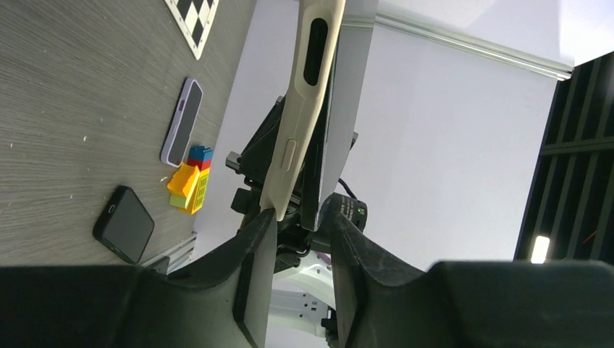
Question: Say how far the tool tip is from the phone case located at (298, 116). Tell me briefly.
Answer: Close to 2.3 inches.

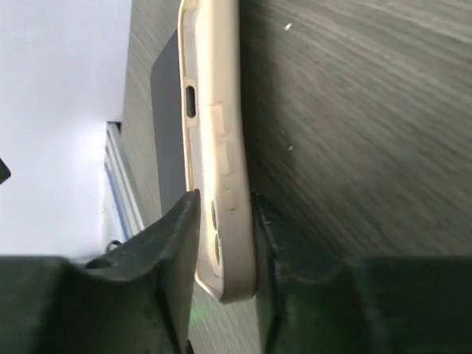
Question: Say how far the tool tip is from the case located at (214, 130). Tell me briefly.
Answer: Close to 1.5 inches.

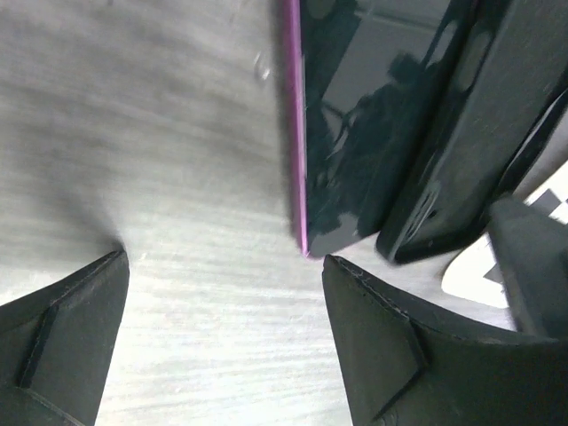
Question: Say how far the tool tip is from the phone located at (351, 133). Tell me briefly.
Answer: Close to 2.7 inches.

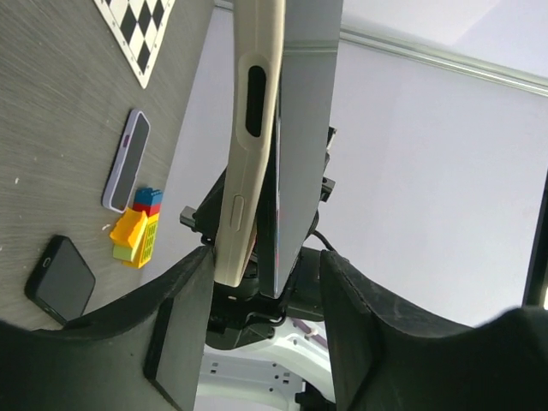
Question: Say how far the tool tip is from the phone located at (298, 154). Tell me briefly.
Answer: Close to 1.7 inches.

